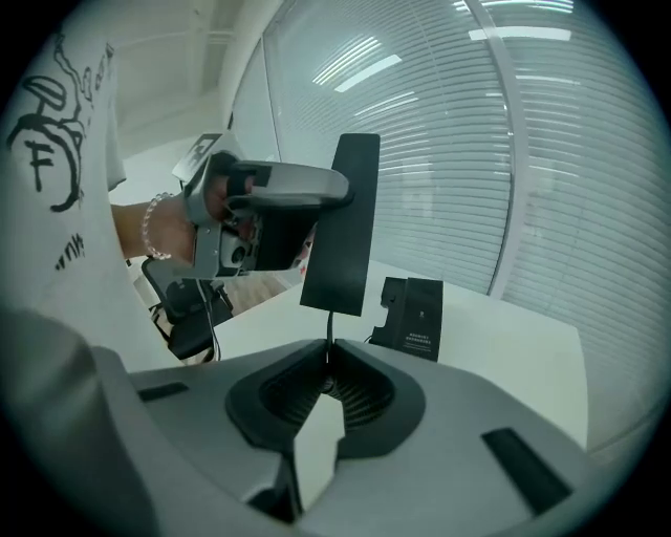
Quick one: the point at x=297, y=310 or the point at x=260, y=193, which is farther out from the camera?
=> The point at x=297, y=310.
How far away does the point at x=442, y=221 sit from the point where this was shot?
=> Approximately 391 millimetres.
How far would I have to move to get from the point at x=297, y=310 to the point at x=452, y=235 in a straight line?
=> Approximately 505 millimetres.
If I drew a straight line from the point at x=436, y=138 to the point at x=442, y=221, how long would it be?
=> Approximately 224 millimetres.
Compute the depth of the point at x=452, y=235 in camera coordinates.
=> Approximately 384 millimetres.
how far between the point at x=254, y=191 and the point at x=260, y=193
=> Approximately 6 millimetres.
